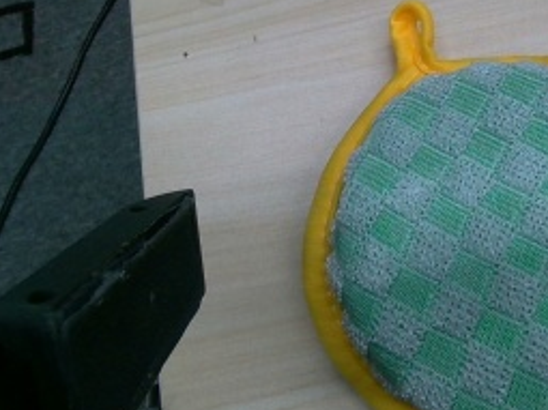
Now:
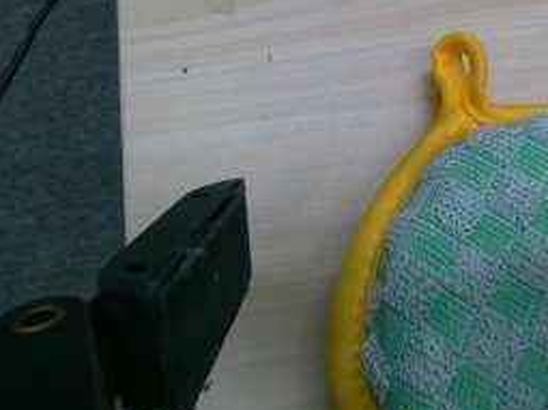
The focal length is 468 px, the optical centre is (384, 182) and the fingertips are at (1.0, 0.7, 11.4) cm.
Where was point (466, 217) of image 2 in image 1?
[405, 147]
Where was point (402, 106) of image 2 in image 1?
[368, 69]
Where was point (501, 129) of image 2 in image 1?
[437, 76]
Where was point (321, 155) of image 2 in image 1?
[298, 115]
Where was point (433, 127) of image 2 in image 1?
[388, 84]
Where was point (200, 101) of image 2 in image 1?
[199, 79]
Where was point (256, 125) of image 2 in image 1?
[245, 95]
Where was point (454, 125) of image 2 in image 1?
[407, 80]
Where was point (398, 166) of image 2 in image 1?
[359, 117]
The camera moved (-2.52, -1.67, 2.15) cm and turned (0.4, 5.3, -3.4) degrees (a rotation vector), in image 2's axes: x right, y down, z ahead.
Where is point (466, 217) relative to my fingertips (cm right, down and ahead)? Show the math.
Match in image 1: (405, 147)
Lens distortion: small
Corrected for the turn = (405, 147) rotated by (-0.4, -5.3, 3.4) degrees = (364, 150)
Disparity in x = 364 - 466 = -102 px
Pixels from centre = 364 - 384 = -20 px
Depth = (focal length * move right - pixels from centre * move ahead) / disparity = (468 * (-2.52) - (-20) * 2.15) / (-102) = (-1179.36 - (-43)) / (-102) = -1136.36 / (-102) = 11.1 cm
Right of the camera = (x - centre x) * depth / focal length = (466 - 384) * 11.1 / 468 = 1.9 cm
Down from the camera = (y - centre y) * depth / focal length = (217 - 182) * 11.1 / 468 = 0.8 cm
Offset = (right, down, depth) - fingertips = (1.9, 0.8, 11.1) - (1.0, 0.7, 11.4) = (0.9, 0.1, -0.3) cm
Would closing now pinch that exact spot? yes
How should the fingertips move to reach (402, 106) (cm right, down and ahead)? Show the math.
Match in image 1: (368, 69)
Lens distortion: small
Corrected for the turn = (368, 69) rotated by (-0.4, -5.3, 3.4) degrees = (331, 70)
Disparity in x = 331 - 402 = -71 px
Pixels from centre = 331 - 384 = -53 px
Depth = (focal length * move right - pixels from centre * move ahead) / disparity = (468 * (-2.52) - (-53) * 2.15) / (-71) = (-1179.36 - (-113.95)) / (-71) = -1065.41 / (-71) = 15.0 cm
Right of the camera = (x - centre x) * depth / focal length = (402 - 384) * 15.0 / 468 = 0.6 cm
Down from the camera = (y - centre y) * depth / focal length = (106 - 182) * 15.0 / 468 = -2.4 cm
Offset = (right, down, depth) - fingertips = (0.6, -2.4, 15.0) - (1.0, 0.7, 11.4) = (-0.4, -3.1, 3.6) cm
Would closing now pinch that exact spot? no
